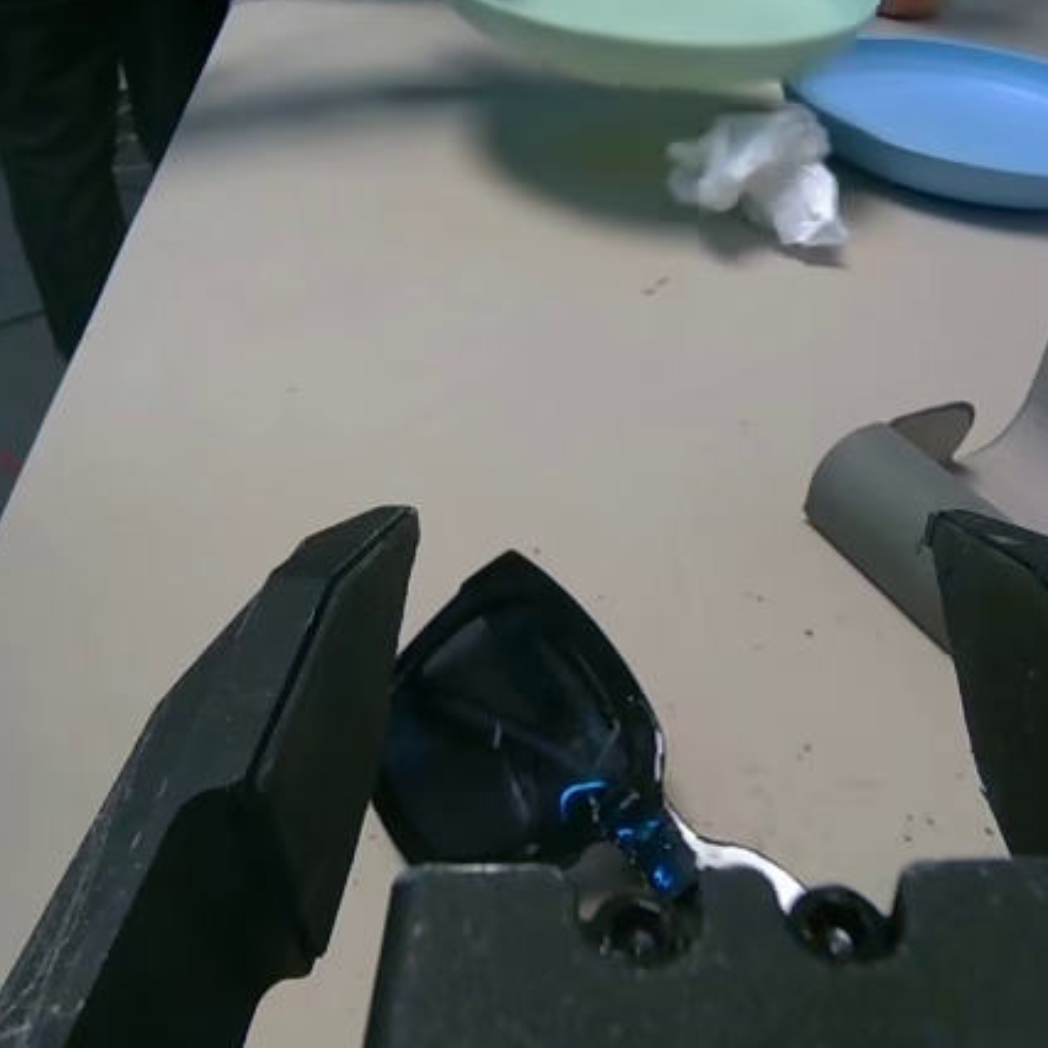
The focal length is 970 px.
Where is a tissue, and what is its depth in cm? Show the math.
Position in the image: (766, 168)
Endpoints: (678, 200), (830, 172)
Apparent span = sqrt((830 - 678)^2 + (200 - 172)^2) = 155 px
True span ≈ 5.9 cm
Depth = focal length * true span / apparent span = 970 * 5.9 / 155 = 36.9 cm
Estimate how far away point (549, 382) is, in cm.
28.6
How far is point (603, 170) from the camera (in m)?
0.413
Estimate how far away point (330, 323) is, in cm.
29.8
